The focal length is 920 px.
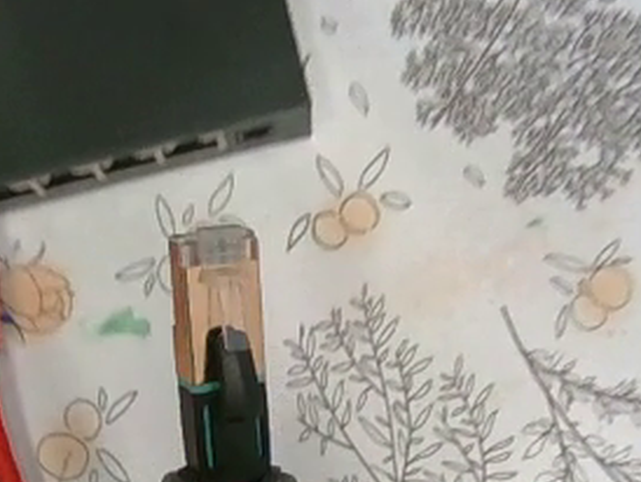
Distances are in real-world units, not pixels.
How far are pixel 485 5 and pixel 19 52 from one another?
0.109m

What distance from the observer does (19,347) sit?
217mm

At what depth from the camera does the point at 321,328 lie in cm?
21.9

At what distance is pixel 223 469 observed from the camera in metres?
0.132

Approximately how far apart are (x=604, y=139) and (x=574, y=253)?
28 mm

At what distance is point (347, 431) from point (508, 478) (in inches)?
1.54

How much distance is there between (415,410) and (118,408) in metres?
0.071

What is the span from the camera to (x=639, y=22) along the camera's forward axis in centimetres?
23.2

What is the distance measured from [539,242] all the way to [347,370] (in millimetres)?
54

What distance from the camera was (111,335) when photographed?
0.714 ft

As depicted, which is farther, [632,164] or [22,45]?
[632,164]

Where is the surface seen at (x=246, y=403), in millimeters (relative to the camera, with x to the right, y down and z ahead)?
(-11, 24, 133)

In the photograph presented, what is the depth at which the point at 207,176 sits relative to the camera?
8.84 inches

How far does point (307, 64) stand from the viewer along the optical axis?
23.0cm

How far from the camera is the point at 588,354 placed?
218mm

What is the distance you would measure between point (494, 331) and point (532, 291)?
13 millimetres

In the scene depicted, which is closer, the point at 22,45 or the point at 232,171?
the point at 22,45

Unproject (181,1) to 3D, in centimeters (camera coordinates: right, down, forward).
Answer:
(-3.0, -5.1, 20.6)

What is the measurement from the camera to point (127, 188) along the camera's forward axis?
224 mm

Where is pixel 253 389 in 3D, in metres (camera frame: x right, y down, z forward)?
(-0.010, 0.022, 0.134)
